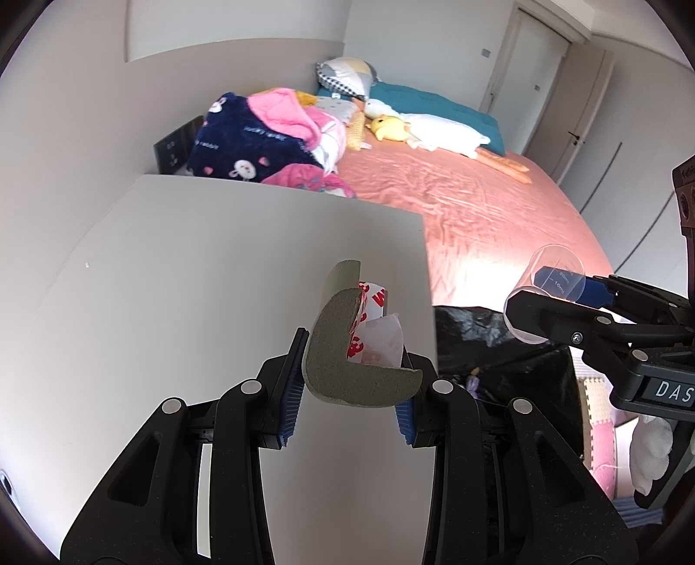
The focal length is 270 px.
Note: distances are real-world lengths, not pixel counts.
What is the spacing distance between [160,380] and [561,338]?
0.270m

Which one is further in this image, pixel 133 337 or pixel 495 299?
pixel 495 299

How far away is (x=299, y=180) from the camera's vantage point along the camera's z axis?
0.428 meters

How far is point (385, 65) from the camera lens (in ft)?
6.675

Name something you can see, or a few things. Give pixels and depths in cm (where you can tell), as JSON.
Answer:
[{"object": "black trash bag", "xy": [490, 347], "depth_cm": 40.1}, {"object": "cup", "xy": [556, 262], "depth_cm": 12.2}, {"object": "white table", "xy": [195, 269], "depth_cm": 25.0}, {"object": "grey L-shaped foam corner guard", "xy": [342, 347]}]

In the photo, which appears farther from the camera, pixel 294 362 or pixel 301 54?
pixel 301 54

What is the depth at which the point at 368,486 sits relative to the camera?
0.155 meters

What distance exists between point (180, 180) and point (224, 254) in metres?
0.200

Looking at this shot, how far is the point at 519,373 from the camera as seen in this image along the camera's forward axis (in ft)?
1.390

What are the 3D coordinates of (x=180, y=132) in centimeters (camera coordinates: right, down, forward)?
(-34.4, -29.4, 40.8)

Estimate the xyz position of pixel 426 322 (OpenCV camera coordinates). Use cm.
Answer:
(7.8, 4.6, 25.9)

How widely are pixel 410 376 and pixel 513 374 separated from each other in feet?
1.670

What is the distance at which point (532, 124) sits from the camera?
115.06 inches

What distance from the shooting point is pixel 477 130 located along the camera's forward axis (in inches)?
55.49

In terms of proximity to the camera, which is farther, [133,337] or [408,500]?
[133,337]

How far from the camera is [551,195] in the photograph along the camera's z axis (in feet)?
4.260

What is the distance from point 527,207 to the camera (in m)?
1.108

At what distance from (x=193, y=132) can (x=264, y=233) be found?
388mm
